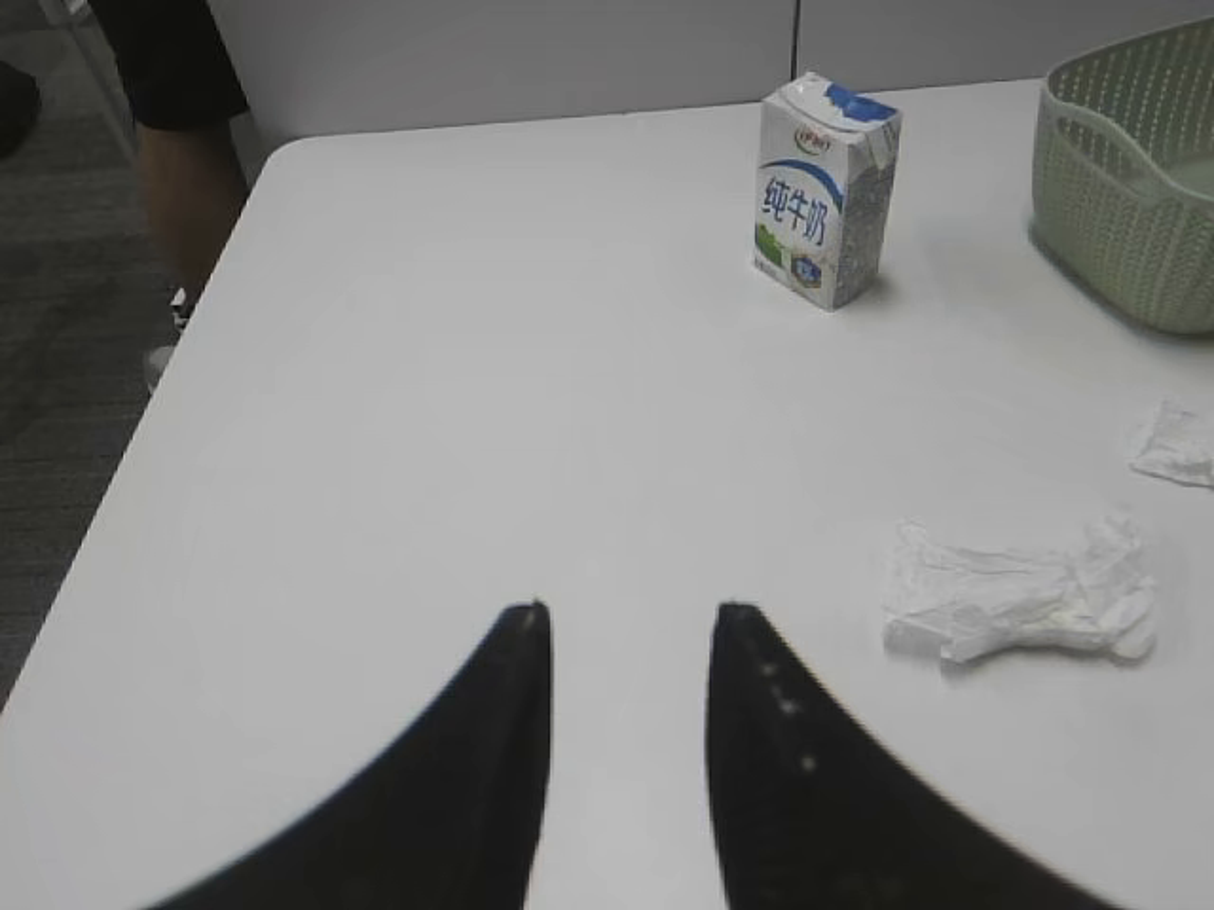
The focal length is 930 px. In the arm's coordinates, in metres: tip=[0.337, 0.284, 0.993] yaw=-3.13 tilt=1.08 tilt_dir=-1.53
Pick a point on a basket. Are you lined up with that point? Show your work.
Basket: pixel (1133, 181)
Where the gripper would land if lowered straight down: below the image
Error right in the image ≈ 0.235 m
Error up in the image ≈ 0.328 m
Image right, in the arm's axes = (cos(yaw), sin(yaw)) = (cos(-3.13), sin(-3.13)) = (-1.000, -0.012)
Image up, in the arm's axes = (-sin(yaw), cos(yaw)) = (0.012, -1.000)
Move = error right × image right + error up × image up = 0.235 × (-1.000, -0.012) + 0.328 × (0.012, -1.000) = (-0.231, -0.331) m
Goal = tip + move = (0.337, 0.284) + (-0.231, -0.331) = (0.106, -0.047) m
Length of the move = √((-0.231)² + (-0.331)²) = 0.404 m
Lined up (within 0.02 m)? 0.404 ≥ 0.02, so no
